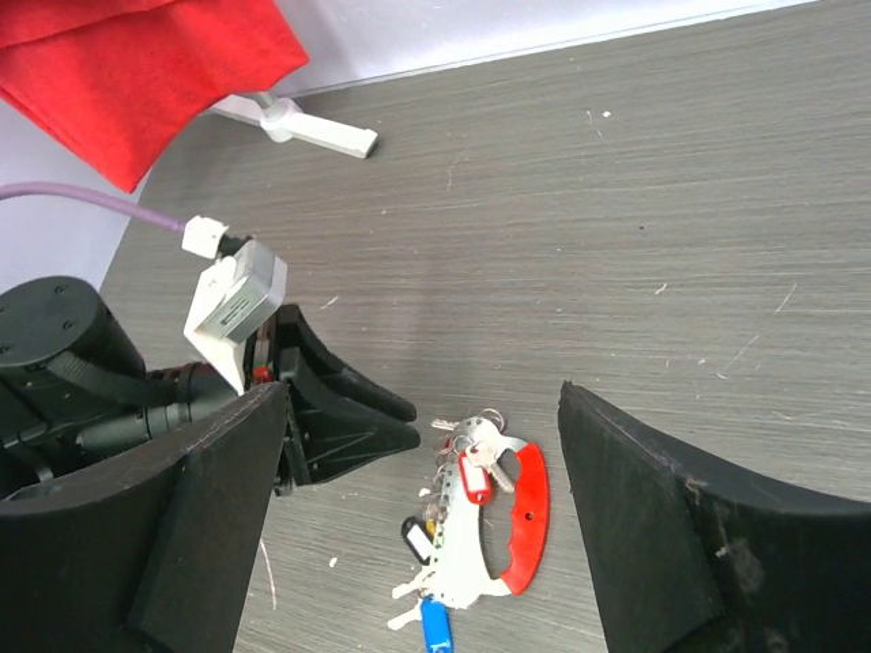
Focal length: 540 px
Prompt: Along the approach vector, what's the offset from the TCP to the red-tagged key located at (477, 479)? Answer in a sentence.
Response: Moving straight along its axis, the tool tip reaches the level of the red-tagged key located at (477, 479) after 109 millimetres.

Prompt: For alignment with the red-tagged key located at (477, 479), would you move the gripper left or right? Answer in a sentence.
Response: In this image, the red-tagged key located at (477, 479) sits on the gripper's right.

